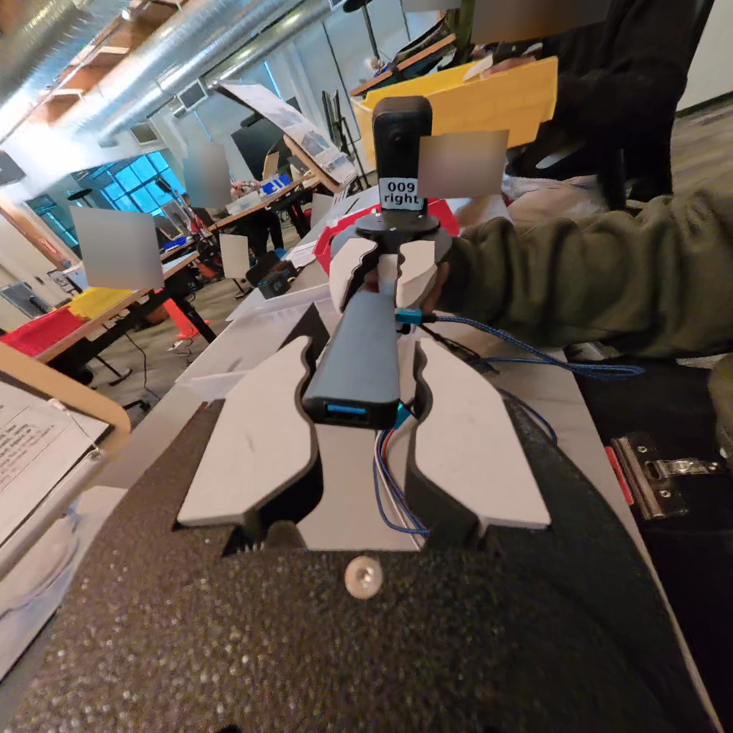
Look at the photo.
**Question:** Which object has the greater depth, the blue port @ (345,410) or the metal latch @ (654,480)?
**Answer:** the metal latch

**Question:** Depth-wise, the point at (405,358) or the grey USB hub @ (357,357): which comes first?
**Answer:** the grey USB hub @ (357,357)

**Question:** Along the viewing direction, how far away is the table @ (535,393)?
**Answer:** 319 mm

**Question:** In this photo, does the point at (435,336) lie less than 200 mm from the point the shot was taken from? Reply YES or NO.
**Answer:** NO

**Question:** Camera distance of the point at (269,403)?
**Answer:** 89 mm

